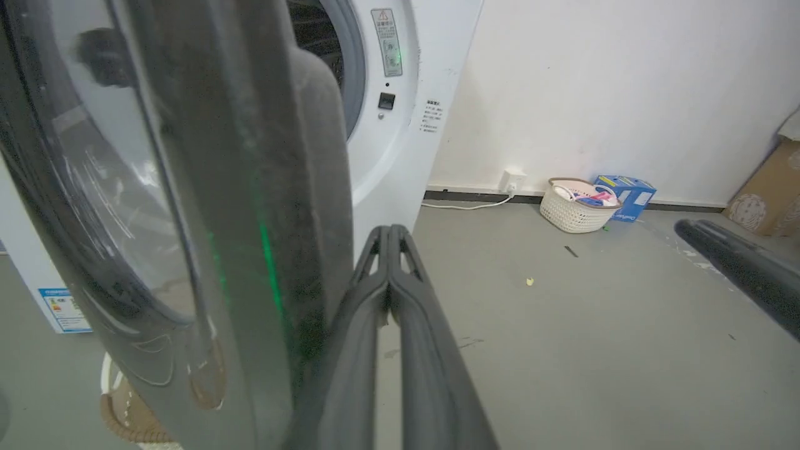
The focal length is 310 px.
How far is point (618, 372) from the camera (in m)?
0.725
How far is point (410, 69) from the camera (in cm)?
41.8
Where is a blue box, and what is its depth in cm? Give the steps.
Pixel: (625, 194)
Edge pixels: (619, 220), (626, 176)
Size in the image = √((626 − 619)² + (220 − 176)²) = 45 px
True size ≈ 21.6 cm
Distance from the camera = focal length × true size ÷ size in the image = 310 × 21.6 ÷ 45 = 148.8 cm
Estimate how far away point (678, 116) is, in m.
1.344
